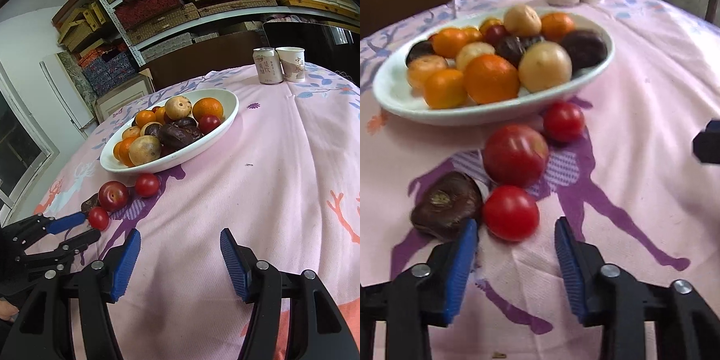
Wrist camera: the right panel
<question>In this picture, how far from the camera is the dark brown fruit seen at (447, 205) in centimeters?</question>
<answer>about 13.2 cm</answer>
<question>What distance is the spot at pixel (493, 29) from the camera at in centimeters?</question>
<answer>about 22.8 cm</answer>
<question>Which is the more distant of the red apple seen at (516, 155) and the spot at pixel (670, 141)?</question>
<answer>the spot at pixel (670, 141)</answer>
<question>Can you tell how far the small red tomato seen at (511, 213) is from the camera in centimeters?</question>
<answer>about 12.6 cm</answer>
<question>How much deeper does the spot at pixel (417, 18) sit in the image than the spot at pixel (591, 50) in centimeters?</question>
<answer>about 24.1 cm</answer>
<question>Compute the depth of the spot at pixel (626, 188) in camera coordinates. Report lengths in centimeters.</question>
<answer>about 15.7 cm</answer>
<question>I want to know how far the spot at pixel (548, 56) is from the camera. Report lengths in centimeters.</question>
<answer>about 15.4 cm</answer>
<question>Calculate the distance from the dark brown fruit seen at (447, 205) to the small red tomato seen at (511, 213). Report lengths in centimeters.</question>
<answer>about 3.8 cm</answer>
